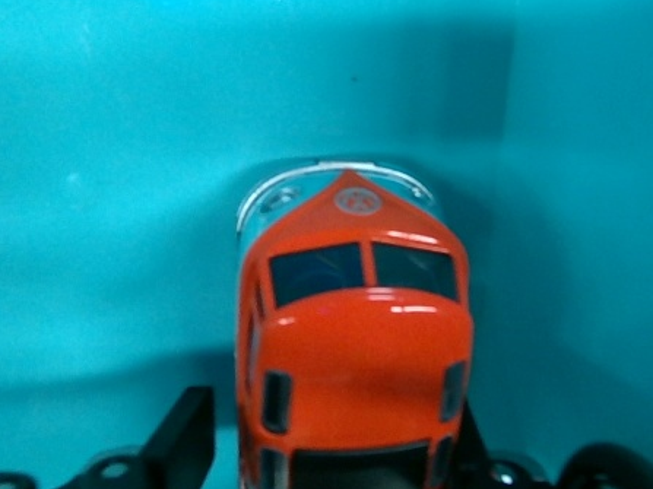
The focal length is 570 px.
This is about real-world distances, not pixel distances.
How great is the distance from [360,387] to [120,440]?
0.098 m

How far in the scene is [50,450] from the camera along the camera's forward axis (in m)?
0.167

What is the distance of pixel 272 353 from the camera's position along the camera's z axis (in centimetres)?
10.1

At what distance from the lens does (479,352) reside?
0.181 meters

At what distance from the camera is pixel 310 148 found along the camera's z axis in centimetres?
14.3

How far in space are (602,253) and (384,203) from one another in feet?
0.163

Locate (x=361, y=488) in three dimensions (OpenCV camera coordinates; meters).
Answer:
(0.007, 0.048, 0.114)

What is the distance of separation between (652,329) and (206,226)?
0.105 m

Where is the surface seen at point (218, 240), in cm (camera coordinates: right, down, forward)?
(-2.8, -0.1, 14.9)

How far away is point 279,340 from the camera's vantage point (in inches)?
3.95

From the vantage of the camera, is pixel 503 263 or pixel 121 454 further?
pixel 503 263

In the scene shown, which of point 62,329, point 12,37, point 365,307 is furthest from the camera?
point 62,329

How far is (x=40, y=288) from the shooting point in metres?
0.145

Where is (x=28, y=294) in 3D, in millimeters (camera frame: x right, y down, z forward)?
(-73, 12, 145)

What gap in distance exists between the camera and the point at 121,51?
125 millimetres

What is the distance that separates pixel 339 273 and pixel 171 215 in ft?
0.195

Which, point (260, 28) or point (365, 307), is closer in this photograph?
point (365, 307)

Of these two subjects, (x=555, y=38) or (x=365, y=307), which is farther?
(x=555, y=38)

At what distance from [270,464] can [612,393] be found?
0.075 meters

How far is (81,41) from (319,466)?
3.99 inches

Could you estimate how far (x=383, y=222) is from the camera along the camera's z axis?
0.111m

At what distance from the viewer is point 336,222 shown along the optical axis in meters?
0.110

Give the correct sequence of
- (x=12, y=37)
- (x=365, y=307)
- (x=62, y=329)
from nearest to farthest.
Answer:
(x=365, y=307)
(x=12, y=37)
(x=62, y=329)
